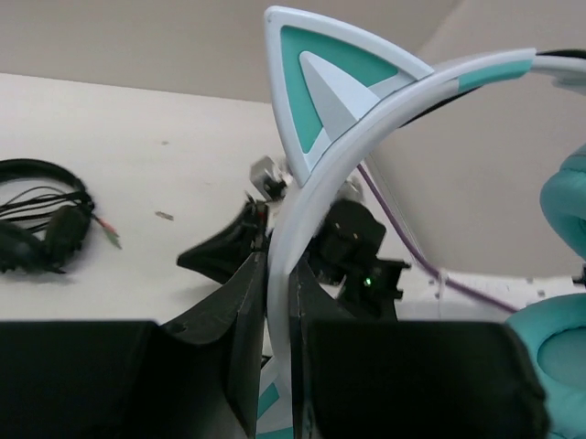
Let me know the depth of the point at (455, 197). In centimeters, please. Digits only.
86.3
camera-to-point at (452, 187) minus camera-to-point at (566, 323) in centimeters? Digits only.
70.7
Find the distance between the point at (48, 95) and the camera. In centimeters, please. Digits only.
64.2
